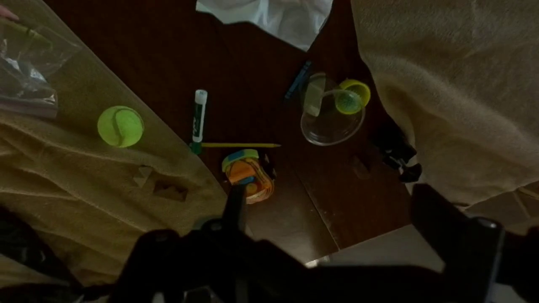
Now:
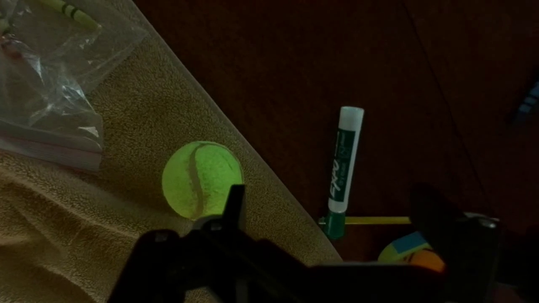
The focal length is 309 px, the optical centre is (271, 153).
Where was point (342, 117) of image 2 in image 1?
[196, 97]
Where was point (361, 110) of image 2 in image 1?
[206, 93]
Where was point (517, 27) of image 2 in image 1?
[280, 59]
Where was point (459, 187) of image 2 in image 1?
[260, 129]
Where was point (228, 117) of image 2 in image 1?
[133, 91]
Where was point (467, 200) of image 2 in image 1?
[265, 135]
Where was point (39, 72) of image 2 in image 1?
[18, 68]
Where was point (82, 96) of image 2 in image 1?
[44, 80]
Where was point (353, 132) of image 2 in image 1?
[201, 104]
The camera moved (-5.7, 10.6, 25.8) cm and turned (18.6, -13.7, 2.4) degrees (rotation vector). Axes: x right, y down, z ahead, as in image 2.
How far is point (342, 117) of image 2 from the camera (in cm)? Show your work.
Same point in image 1: (196, 97)
Lens distortion: small
Without the rotation = (196, 97) rotated by (-18.6, 13.7, -2.4) degrees = (272, 200)
Shift in y = 200 - 117 = 83 px
Pixels from centre = 200 - 153 = 47 px
Depth = (focal length * move down - pixels from centre * move ahead) / shift = (309 * 10.6 - 47 * 25.8) / 83 = (3275.4 - 1212.6) / 83 = 2062.8 / 83 = 24.9 cm
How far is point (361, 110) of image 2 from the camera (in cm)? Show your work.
Same point in image 1: (206, 93)
Lens distortion: small
Without the rotation = (206, 93) rotated by (-18.6, 13.7, -2.4) degrees = (281, 196)
Shift in y = 196 - 110 = 86 px
Pixels from centre = 196 - 153 = 43 px
Depth = (focal length * move down - pixels from centre * move ahead) / shift = (309 * 10.6 - 43 * 25.8) / 86 = (3275.4 - 1109.4) / 86 = 2166 / 86 = 25.2 cm
